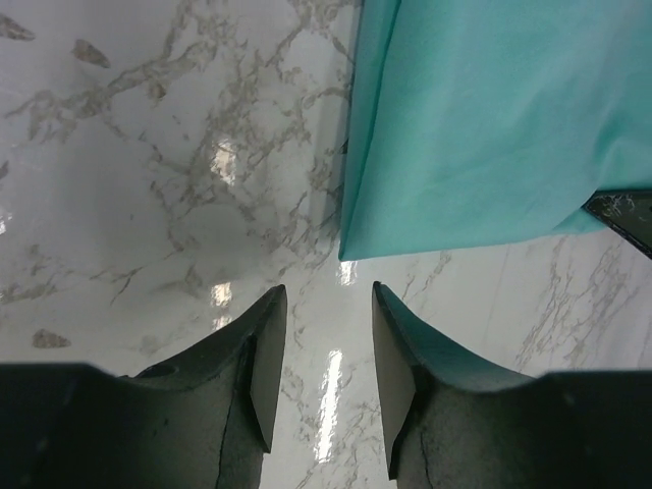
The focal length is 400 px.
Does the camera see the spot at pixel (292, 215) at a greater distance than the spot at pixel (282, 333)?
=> yes
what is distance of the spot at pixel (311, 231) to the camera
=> approximately 16.8 cm
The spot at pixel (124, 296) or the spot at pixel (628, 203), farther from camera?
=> the spot at pixel (628, 203)
